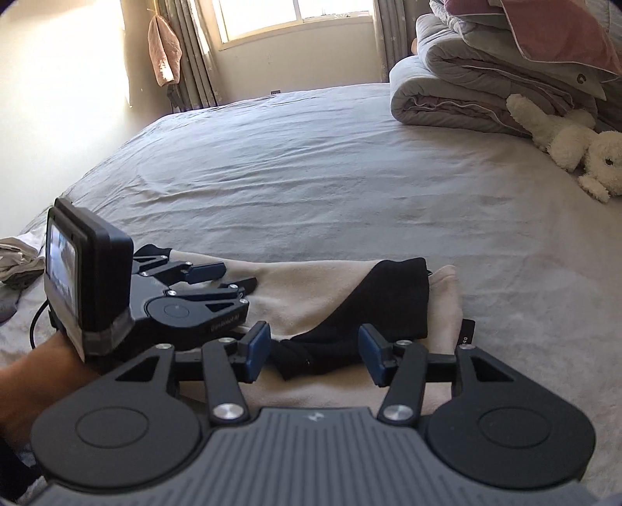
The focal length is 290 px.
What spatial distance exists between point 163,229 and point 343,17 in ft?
7.71

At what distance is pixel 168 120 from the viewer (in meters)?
1.38

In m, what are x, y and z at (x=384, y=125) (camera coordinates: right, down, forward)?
(0.172, -0.322, 0.636)

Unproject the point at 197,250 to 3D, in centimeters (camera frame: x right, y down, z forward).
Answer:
(-15.6, -1.1, 36.6)

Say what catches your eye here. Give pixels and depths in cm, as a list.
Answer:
- black sleeve [393,295]: 21.9 cm

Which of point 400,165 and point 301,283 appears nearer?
point 301,283

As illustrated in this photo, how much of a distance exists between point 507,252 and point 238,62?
2640 millimetres

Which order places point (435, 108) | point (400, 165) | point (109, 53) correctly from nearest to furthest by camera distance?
point (400, 165)
point (435, 108)
point (109, 53)

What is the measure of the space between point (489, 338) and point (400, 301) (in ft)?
0.28

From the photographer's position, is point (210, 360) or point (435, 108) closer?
point (210, 360)

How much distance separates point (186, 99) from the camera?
2.19 metres

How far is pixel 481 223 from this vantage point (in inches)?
12.29

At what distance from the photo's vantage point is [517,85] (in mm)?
448

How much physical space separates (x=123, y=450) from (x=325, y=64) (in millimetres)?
2562

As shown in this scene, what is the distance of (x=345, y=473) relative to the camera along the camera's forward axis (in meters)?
0.04

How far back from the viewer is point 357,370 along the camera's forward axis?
18.6cm

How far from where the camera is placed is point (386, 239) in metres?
0.32

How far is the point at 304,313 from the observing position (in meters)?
0.23
